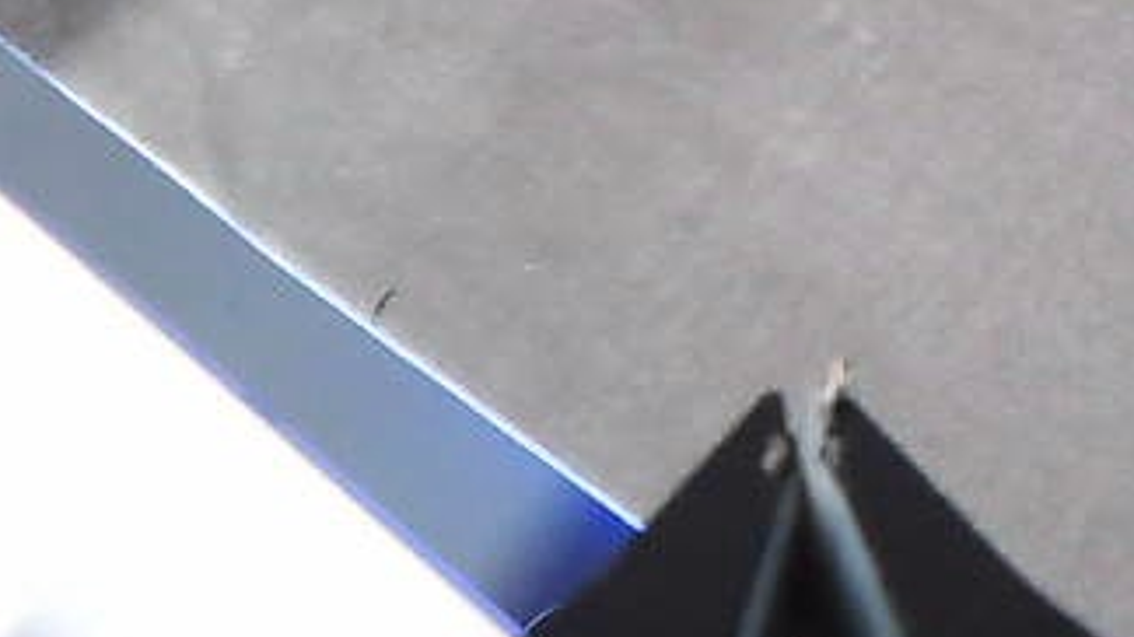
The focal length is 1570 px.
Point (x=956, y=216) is 0.0 centimetres above the countertop.
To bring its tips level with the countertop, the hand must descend 30.1 centimetres.
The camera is 43.0 centimetres above the countertop.
